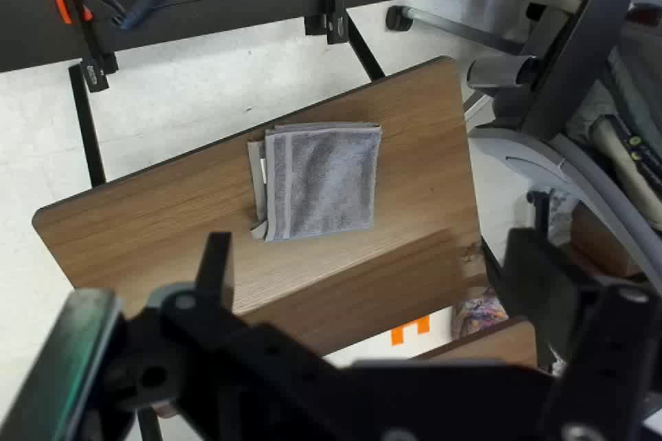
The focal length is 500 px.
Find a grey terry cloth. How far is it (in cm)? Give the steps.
Pixel: (321, 154)
Opposite edges: (254, 184), (374, 179)
Span in the image = √((374 - 254)² + (184 - 179)²) = 120 px
Physical span ≈ 18.3 cm
Distance = focal length × physical span / span in the image = 500 × 18.3 / 120 = 76.2 cm
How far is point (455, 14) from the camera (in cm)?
143.1
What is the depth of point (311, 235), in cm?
79.0
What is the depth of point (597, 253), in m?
1.697
